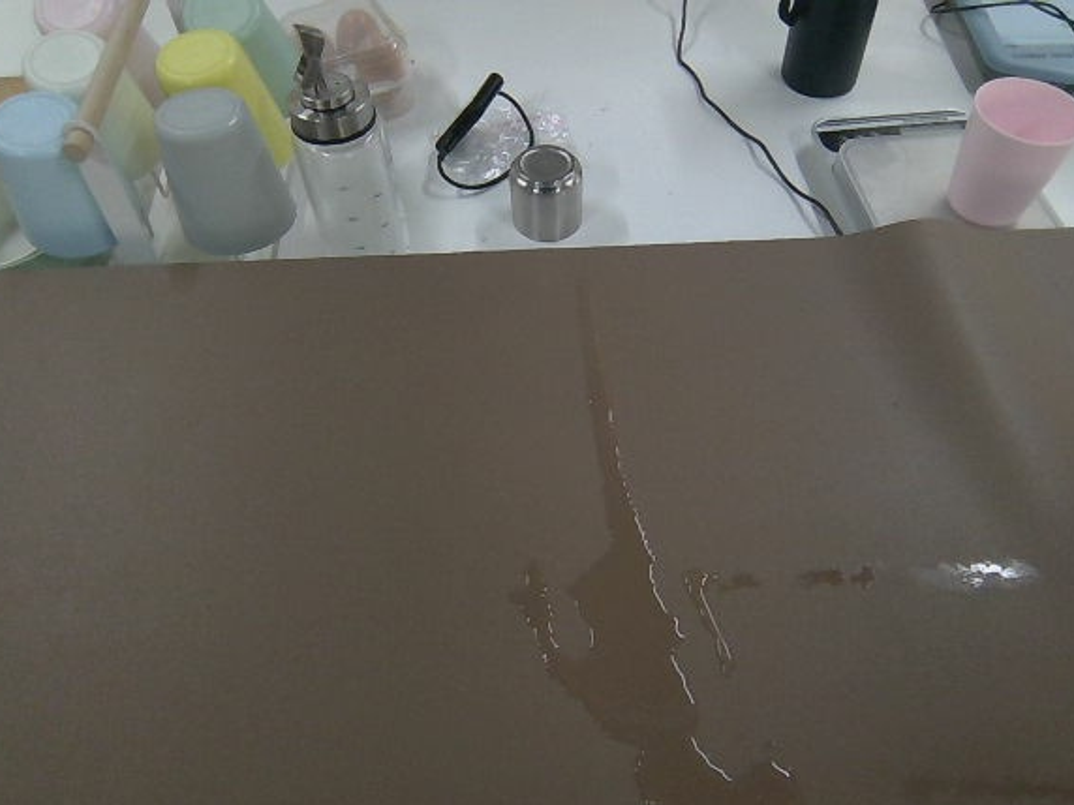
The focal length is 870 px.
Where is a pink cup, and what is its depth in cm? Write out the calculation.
Position in the image: (1027, 122)
Endpoints: (962, 139), (1057, 167)
Span in pixels = sqrt((1057 - 962)**2 + (167 - 139)**2) = 99 px
Actual span ~ 6.5 cm
Distance = focal length * actual span / span in pixels = 870 * 6.5 / 99 = 57.1 cm
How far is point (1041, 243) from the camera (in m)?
0.545
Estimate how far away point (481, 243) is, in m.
0.693
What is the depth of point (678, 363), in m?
0.492
